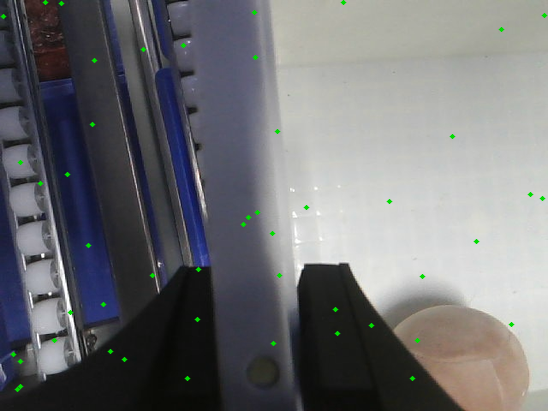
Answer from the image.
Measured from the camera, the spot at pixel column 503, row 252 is 0.301 m away.
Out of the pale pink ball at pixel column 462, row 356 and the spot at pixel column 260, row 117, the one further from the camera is the pale pink ball at pixel column 462, row 356.
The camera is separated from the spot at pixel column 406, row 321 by 0.258 m.
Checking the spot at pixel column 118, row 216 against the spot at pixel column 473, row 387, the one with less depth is the spot at pixel column 473, row 387.
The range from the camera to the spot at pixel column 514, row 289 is 0.299 m.
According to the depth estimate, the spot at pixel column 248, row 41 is 0.073 m from the camera.
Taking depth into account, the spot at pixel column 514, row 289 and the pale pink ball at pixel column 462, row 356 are 0.115 m apart.
